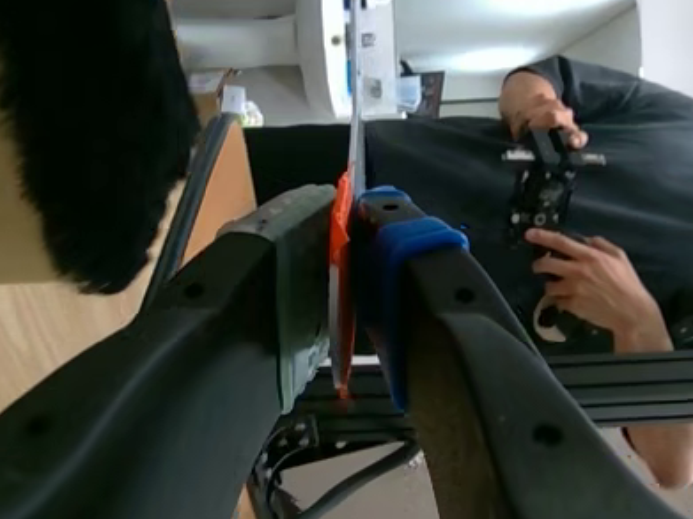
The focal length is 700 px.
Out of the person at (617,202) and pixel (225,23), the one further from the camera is pixel (225,23).
